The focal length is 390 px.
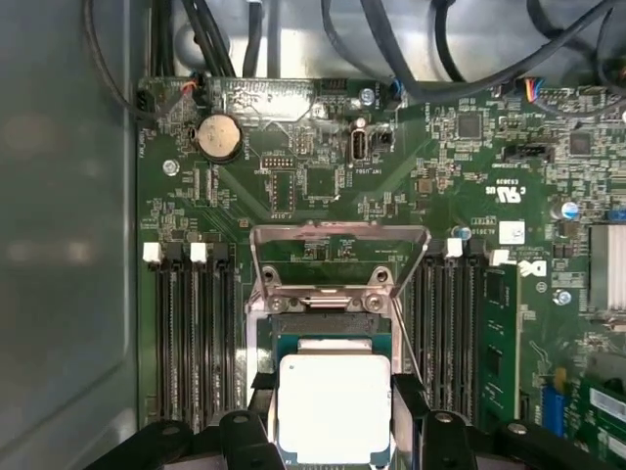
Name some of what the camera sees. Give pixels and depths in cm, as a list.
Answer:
- green motherboard (323,181): 19.1 cm
- round silver coin battery (218,138): 18.2 cm

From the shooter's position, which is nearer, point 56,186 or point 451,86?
point 56,186

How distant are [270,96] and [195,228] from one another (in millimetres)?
74

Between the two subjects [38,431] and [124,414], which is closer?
[38,431]

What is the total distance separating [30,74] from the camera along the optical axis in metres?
0.11

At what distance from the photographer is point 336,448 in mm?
143

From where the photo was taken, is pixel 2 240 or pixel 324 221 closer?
pixel 2 240

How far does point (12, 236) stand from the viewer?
4.22 inches

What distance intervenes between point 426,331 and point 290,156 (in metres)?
0.11

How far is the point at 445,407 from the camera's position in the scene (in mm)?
192

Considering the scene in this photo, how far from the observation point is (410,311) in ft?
0.63

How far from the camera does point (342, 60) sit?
0.20 metres

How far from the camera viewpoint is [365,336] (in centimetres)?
15.0

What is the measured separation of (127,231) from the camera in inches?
7.15

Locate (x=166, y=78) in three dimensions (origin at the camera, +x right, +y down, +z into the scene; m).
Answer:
(-0.071, -0.078, 0.187)

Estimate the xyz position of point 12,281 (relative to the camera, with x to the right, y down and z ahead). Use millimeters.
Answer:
(-85, 12, 108)

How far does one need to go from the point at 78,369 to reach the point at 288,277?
94 mm

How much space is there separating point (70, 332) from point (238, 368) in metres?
0.08
